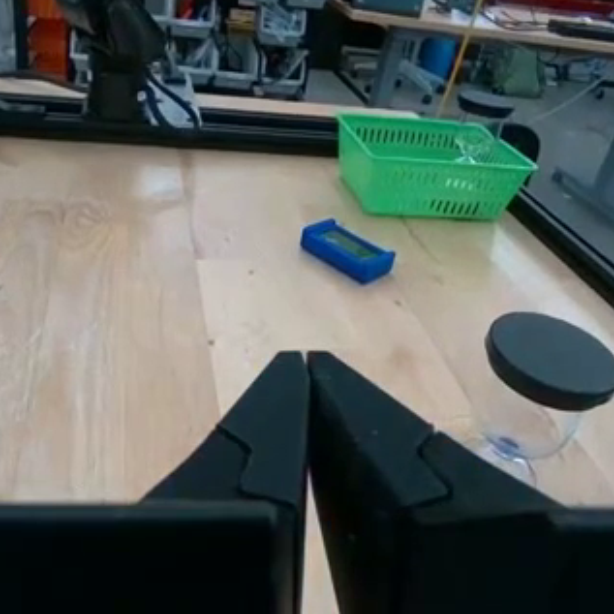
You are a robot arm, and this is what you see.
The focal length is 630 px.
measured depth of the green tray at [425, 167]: 51.4 cm.
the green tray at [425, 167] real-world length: 16.0 cm.
